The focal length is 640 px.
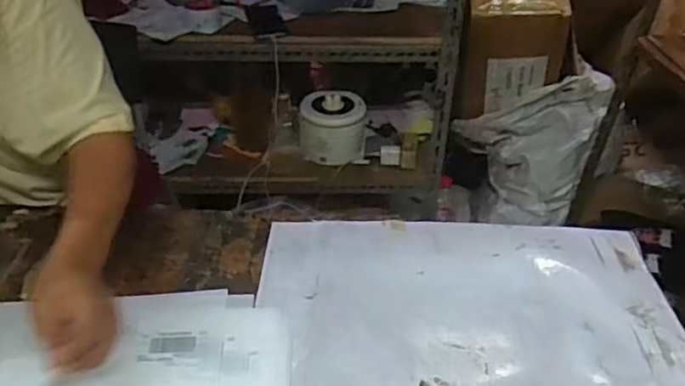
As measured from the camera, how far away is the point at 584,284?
0.74 m

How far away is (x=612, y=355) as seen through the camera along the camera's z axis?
0.66 metres

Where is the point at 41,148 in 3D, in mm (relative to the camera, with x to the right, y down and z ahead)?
(-380, -56, 804)

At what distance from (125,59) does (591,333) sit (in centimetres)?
105.5

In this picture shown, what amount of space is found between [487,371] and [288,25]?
105.7 centimetres

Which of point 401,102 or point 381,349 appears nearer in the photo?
point 381,349

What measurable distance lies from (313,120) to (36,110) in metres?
0.95

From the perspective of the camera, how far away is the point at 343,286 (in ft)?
2.44

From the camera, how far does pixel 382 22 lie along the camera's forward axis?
5.015 ft

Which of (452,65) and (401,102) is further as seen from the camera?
(401,102)

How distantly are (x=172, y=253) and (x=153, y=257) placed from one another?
0.02m

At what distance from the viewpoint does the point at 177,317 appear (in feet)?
2.32

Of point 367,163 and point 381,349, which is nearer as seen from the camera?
point 381,349

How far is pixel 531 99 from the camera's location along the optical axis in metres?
1.83

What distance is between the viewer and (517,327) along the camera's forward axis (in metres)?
0.69

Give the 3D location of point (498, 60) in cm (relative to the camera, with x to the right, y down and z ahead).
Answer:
(43.1, -36.5, 176.1)

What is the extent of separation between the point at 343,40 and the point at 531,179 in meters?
0.77

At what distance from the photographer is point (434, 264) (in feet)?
2.52

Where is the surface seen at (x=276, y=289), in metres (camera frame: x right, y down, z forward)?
(-0.077, 0.113, 0.745)

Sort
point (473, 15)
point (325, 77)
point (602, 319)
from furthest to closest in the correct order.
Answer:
point (325, 77) → point (473, 15) → point (602, 319)

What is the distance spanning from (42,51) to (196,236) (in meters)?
0.29

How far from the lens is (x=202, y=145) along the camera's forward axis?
5.849ft

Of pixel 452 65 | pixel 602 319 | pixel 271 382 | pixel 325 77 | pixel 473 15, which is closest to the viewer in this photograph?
pixel 271 382
